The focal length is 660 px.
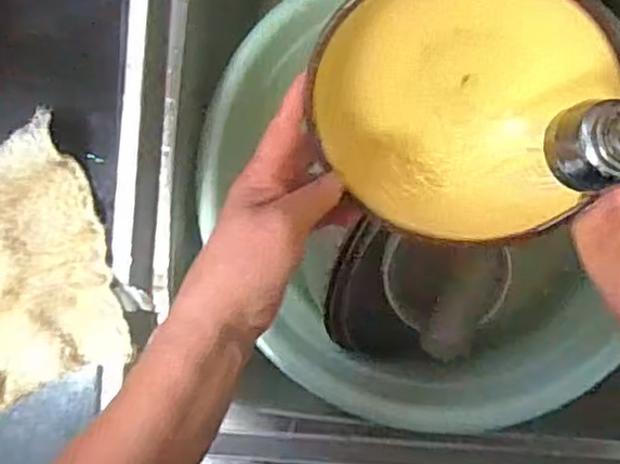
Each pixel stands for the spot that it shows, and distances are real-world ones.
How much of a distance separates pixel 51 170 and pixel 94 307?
9.8 cm

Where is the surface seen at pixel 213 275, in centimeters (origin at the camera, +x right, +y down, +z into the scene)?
(-4.7, 1.9, 35.5)

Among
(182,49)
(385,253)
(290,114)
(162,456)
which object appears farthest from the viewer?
(385,253)

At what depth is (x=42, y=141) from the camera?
0.448 meters

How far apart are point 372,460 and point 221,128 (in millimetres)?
265

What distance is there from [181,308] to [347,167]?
138 mm

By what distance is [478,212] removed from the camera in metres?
0.434

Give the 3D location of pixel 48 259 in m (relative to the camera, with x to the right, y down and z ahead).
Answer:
(-0.175, 0.013, 0.481)

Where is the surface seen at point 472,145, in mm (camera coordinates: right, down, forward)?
(109, -59, 425)

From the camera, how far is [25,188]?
475mm

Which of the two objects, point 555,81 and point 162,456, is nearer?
point 162,456

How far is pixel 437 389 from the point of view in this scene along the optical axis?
51.0cm

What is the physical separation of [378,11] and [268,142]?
0.109m

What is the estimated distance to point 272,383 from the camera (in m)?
0.501

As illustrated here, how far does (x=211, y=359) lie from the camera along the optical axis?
34.8 centimetres

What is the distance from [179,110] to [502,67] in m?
0.234

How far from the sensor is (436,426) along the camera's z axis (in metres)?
0.494

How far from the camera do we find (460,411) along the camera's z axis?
1.636 ft

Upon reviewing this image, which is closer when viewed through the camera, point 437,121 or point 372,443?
point 437,121

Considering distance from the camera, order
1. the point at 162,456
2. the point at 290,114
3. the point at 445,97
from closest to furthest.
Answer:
the point at 162,456, the point at 290,114, the point at 445,97

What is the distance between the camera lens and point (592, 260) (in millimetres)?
366
